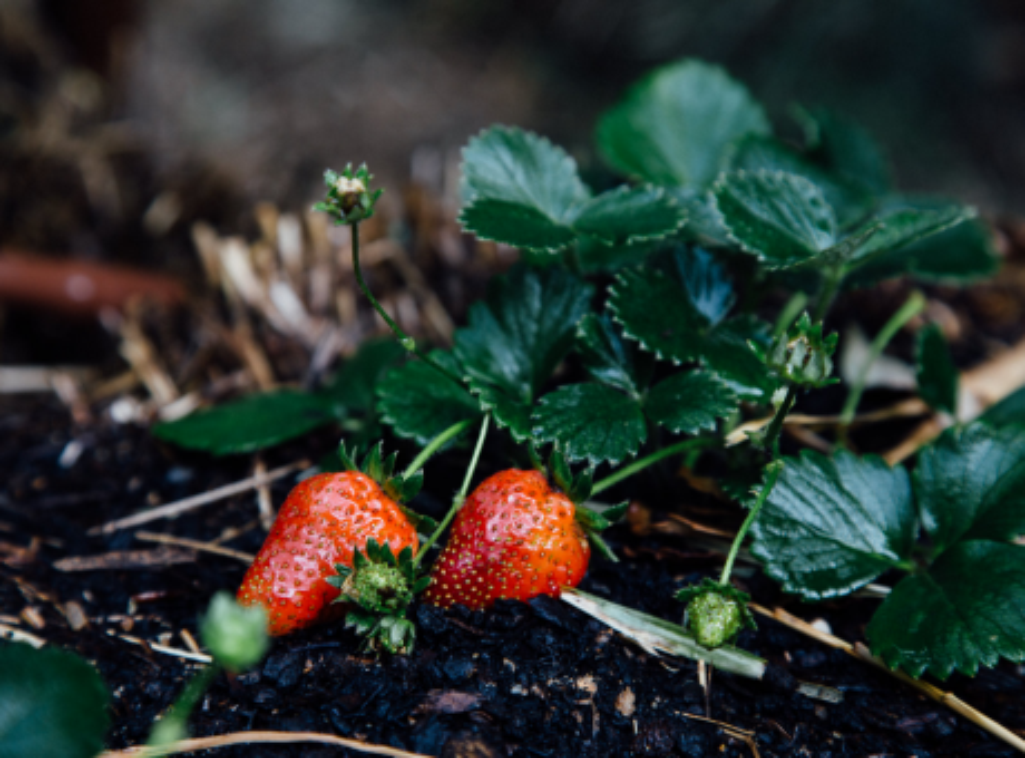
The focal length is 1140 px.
Operator: Work out how far the second ripe strawberry @ [511, 545] is from the camera's viewpoint. Roughly is fine.
Robot: 218 mm
Operator: Taking the strawberry plant @ [685, 375] as the closer one, how much farther is the spot at pixel [965, 246]? Roughly is fine.
Robot: 49 mm
Operator: Who is nearer to the camera, the spot at pixel [518, 634] or the twig @ [197, 500]?
Robot: the spot at pixel [518, 634]
Operator: Which is further into the scene, the spot at pixel [645, 125] or the green unripe strawberry @ [716, 611]?
Robot: the spot at pixel [645, 125]
